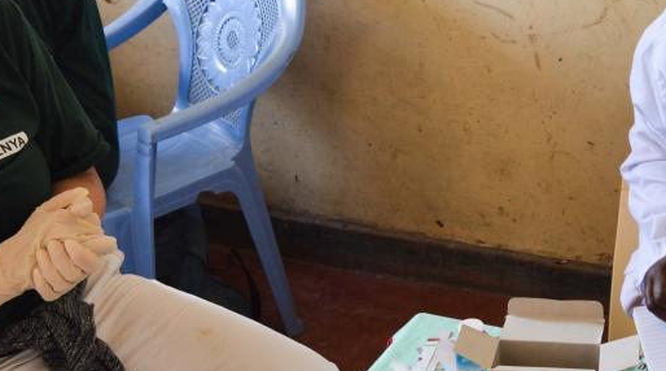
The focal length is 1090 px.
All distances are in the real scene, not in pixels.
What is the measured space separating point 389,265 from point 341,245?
152 millimetres

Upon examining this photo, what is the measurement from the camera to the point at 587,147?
2547 millimetres

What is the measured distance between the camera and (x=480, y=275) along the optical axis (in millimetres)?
2890

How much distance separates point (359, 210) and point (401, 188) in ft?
0.55

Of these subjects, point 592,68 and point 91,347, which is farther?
point 592,68

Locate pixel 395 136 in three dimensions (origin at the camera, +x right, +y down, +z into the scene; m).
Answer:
(0.16, -0.13, 2.84)

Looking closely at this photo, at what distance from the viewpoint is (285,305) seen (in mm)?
2844

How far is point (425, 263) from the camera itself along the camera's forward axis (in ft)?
9.74

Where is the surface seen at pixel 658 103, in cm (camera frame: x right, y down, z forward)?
(53, -13, 175)

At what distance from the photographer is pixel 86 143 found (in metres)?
1.80

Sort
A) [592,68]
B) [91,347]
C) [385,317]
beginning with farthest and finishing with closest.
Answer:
[385,317] > [592,68] > [91,347]

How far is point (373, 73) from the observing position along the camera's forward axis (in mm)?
2769

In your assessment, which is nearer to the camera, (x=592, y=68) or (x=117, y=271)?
(x=117, y=271)

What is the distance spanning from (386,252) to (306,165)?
1.08 feet

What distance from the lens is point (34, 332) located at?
5.29 ft

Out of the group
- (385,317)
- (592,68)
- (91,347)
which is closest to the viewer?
(91,347)

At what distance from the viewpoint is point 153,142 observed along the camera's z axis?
7.82ft

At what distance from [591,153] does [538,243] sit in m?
0.33

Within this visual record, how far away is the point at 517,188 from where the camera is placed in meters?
2.72

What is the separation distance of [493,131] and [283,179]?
698mm

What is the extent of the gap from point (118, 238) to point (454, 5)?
939 mm

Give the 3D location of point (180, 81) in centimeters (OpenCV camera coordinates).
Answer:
(-40, -28, 291)
